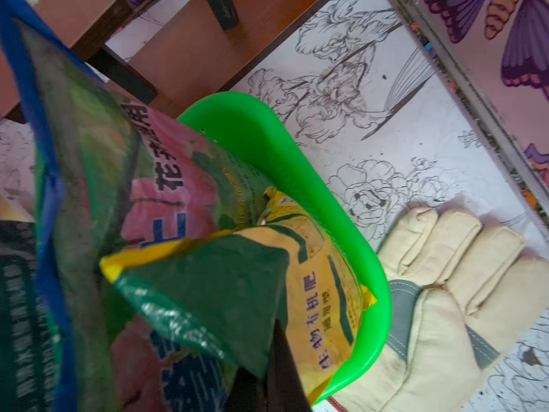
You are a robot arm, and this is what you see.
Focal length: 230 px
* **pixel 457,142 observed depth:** 26.4 cm
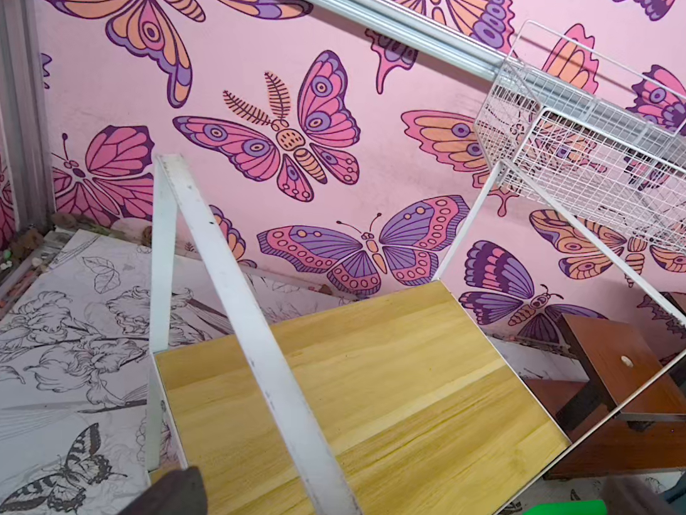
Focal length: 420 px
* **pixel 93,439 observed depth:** 46.4 cm
